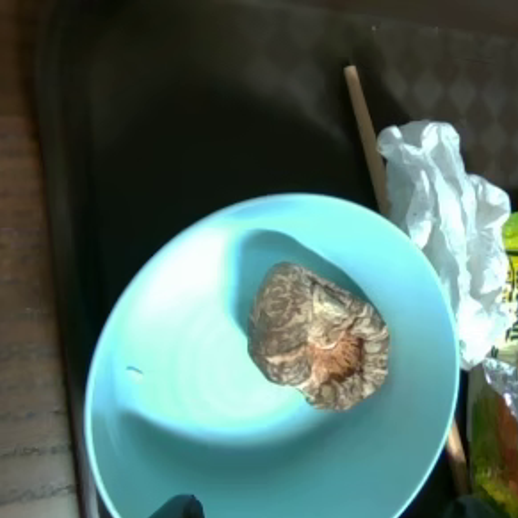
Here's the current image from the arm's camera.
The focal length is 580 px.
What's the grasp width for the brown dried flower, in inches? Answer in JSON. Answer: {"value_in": 1.5}
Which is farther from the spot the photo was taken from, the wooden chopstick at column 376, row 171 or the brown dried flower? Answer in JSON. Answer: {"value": "wooden chopstick"}
